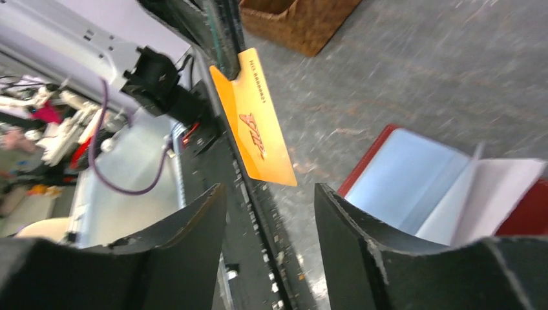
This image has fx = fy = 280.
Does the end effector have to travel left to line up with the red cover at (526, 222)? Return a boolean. false
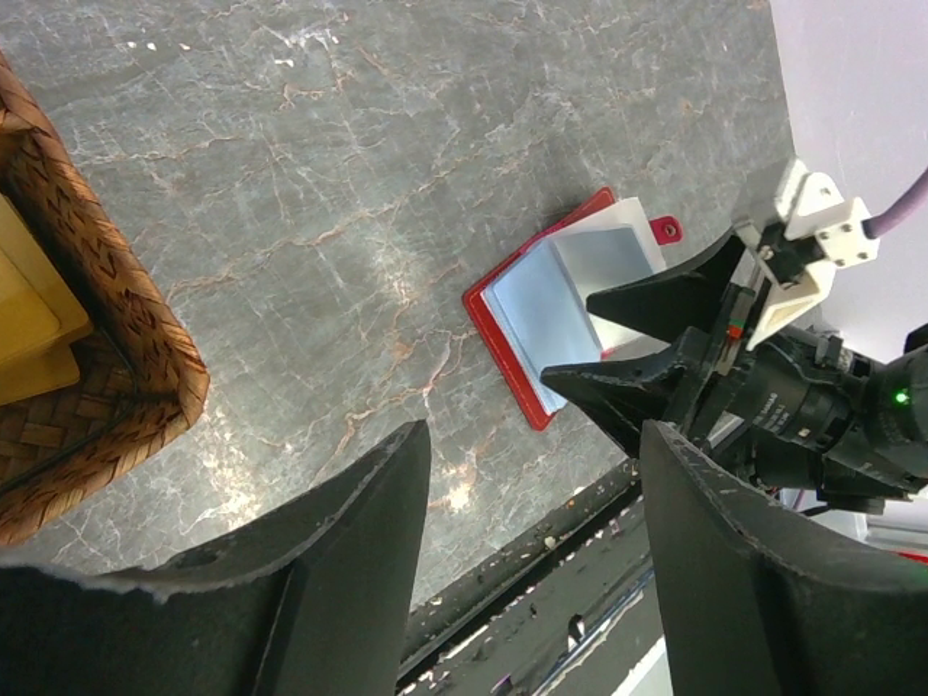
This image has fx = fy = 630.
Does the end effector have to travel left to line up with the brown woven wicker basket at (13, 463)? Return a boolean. true
